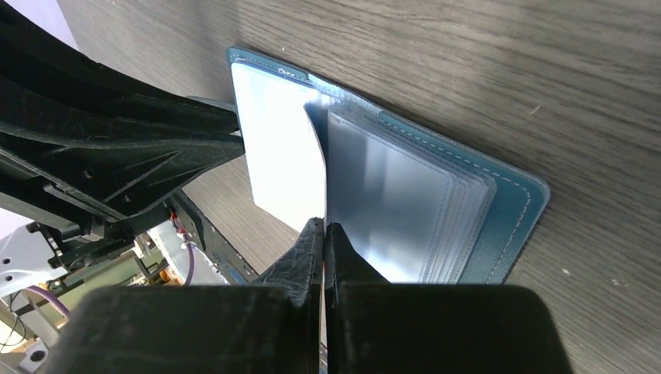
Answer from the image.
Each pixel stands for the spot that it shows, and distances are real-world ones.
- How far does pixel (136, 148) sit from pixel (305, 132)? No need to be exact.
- 9 cm
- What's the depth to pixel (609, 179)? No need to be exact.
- 8 cm
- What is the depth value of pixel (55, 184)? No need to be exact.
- 16 cm
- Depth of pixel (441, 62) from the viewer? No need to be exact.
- 10 cm
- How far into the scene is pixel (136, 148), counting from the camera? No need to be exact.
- 17 cm
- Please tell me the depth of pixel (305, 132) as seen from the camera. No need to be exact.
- 16 cm
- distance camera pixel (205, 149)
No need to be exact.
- 19 cm
